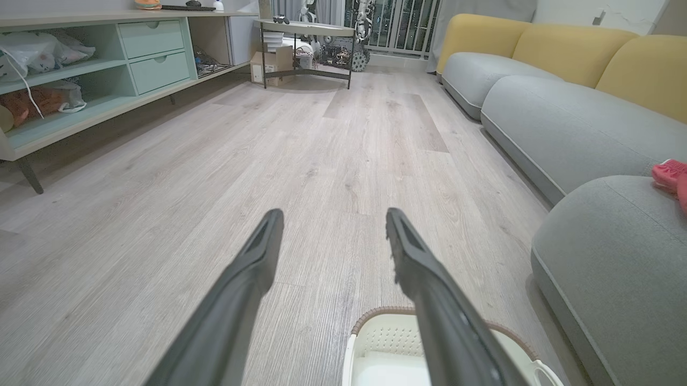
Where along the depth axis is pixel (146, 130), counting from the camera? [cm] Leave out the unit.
133
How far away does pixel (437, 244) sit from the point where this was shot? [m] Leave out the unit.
0.80
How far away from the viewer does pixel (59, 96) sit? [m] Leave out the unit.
0.97
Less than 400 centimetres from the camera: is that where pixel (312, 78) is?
Yep.
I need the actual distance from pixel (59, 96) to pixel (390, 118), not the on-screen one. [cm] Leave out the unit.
164
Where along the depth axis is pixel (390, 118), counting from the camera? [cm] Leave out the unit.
175
